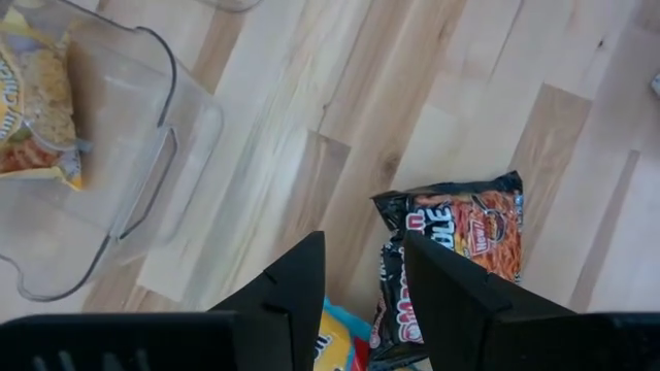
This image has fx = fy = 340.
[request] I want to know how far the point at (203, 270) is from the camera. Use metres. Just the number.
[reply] 0.289
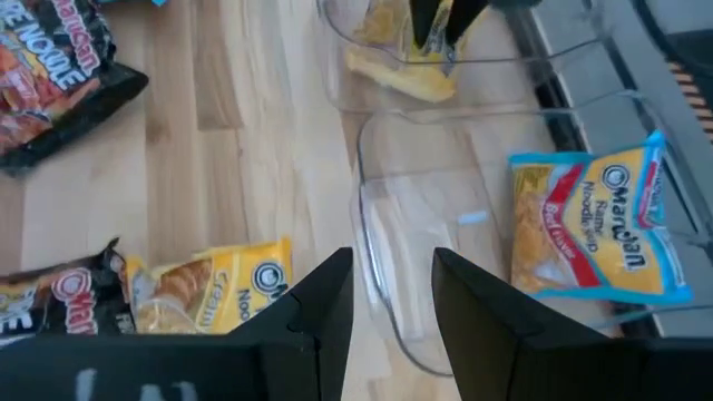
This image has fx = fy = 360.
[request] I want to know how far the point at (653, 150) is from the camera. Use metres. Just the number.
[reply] 0.279
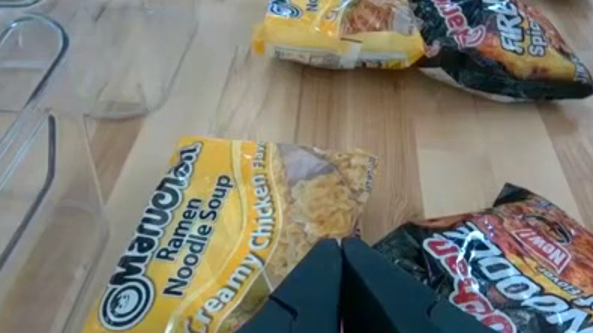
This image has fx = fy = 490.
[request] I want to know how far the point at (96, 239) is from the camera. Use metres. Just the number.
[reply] 0.248
